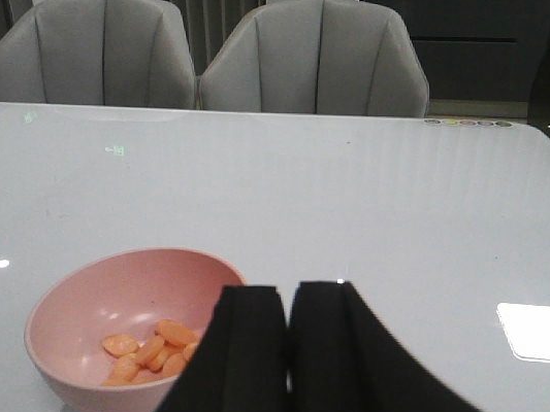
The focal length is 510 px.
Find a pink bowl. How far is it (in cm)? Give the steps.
Pixel: (128, 290)
Opposite edges: (65, 400), (171, 248)
Size in pixels = sqrt((171 - 65)^2 + (400 - 248)^2) = 185 px
Actual size ≈ 12.5 cm
Distance from the camera = focal length * actual size / size in pixels = 510 * 12.5 / 185 = 34.5 cm
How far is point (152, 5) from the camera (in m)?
1.167
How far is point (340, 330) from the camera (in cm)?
9.8
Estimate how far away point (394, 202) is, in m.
0.581
